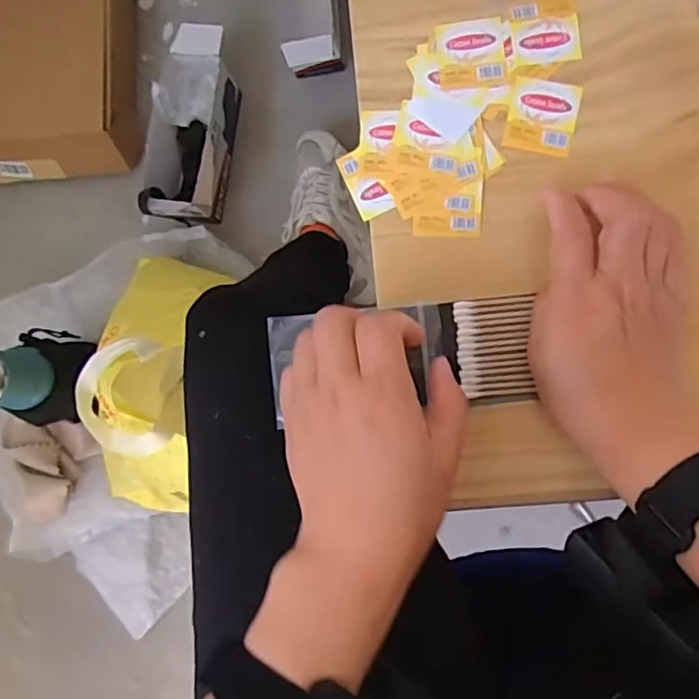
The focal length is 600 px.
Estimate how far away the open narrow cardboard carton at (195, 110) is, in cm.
87.1
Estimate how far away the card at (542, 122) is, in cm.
34.9
